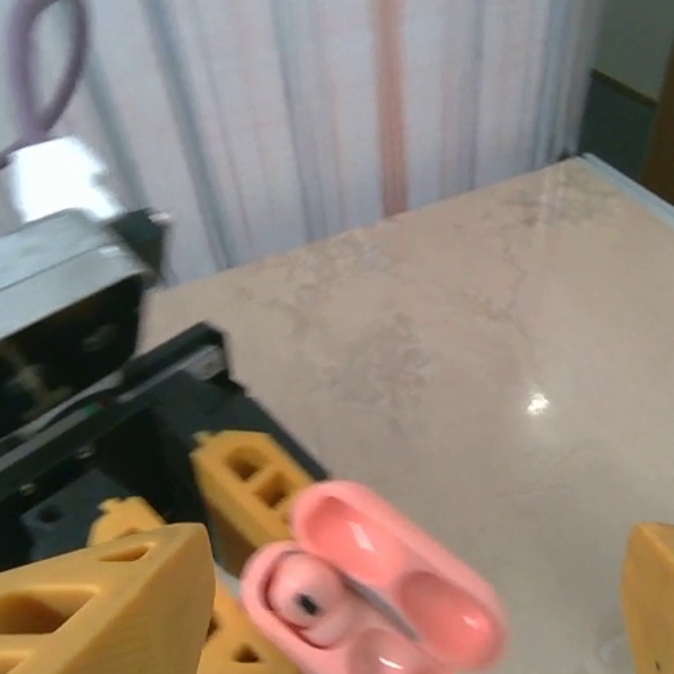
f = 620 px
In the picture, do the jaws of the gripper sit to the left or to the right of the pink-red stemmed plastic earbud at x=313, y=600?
right
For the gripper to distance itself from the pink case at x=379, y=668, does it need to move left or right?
right
